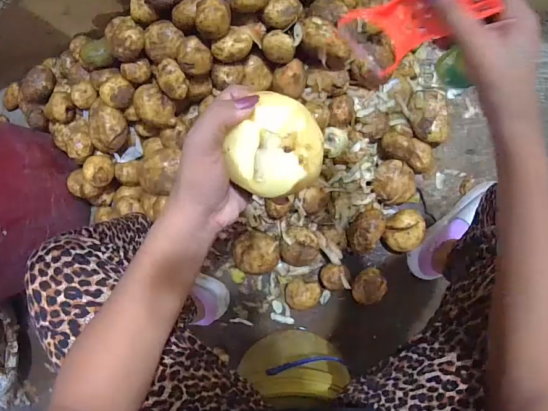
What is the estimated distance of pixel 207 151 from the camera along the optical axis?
0.265 m

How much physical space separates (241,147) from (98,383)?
0.213 m

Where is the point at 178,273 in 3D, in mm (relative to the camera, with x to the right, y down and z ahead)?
(-75, 53, 290)

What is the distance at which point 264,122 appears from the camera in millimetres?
255

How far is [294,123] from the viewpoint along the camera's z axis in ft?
0.846

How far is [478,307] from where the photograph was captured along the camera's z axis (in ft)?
1.047

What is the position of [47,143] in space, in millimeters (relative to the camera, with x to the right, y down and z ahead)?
(-439, -139, 655)

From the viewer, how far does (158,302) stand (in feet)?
0.937

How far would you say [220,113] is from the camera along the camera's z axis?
25.5 cm

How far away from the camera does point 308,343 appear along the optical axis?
710mm

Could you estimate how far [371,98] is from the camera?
2.284 ft

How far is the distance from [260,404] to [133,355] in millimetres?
215

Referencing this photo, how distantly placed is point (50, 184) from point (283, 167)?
1.770ft

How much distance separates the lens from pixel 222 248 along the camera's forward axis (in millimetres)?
768

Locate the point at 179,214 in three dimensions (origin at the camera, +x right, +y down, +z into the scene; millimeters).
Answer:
(-70, 6, 280)
